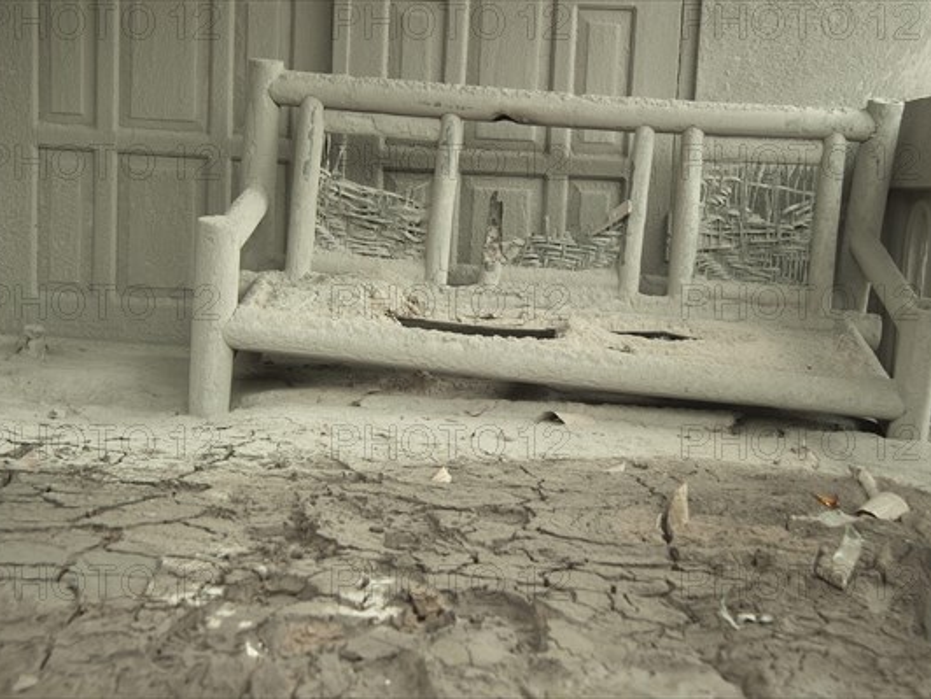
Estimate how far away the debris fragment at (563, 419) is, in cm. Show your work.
Opposite edges: (538, 416), (594, 423)
Actual span ≈ 22.4 cm
Apparent span = √((594 - 538)² + (423 - 416)²) = 56 px
Focal length ≈ 1050 px
Depth = focal length · actual span / apparent span = 1050 · 22.4 / 56 = 420.0 cm
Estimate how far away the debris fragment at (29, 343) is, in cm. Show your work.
Opposite edges: (32, 324), (32, 357)
Actual span ≈ 16.6 cm
Apparent span = 357 - 324 = 33 px
Depth = focal length · actual span / apparent span = 1050 · 16.6 / 33 = 528.2 cm
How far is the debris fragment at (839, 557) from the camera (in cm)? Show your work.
Opposite edges: (852, 525), (826, 582)
Actual span ≈ 16.8 cm
Apparent span = √((852 - 826)² + (582 - 525)²) = 63 px
Depth = focal length · actual span / apparent span = 1050 · 16.8 / 63 = 280.0 cm
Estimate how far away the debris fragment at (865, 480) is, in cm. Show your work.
Opposite edges: (855, 465), (876, 496)
Actual span ≈ 12.4 cm
Apparent span = √((876 - 855)² + (496 - 465)²) = 37 px
Depth = focal length · actual span / apparent span = 1050 · 12.4 / 37 = 351.9 cm
